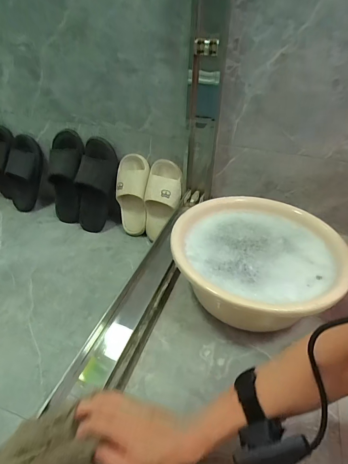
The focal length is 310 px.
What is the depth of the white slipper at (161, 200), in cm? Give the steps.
Edge pixels: (171, 161), (152, 242)
True size across the line of sight: about 22.4 cm
Size in pixels = sqrt((171 - 152)^2 + (242 - 161)^2) = 83 px
Depth = focal length * true size / size in pixels = 310 * 22.4 / 83 = 83.7 cm
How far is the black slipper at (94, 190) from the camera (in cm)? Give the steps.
Edge pixels: (100, 137), (90, 232)
True size across the line of sight: about 26.8 cm
Size in pixels = sqrt((100 - 90)^2 + (232 - 137)^2) = 96 px
Depth = focal length * true size / size in pixels = 310 * 26.8 / 96 = 86.5 cm
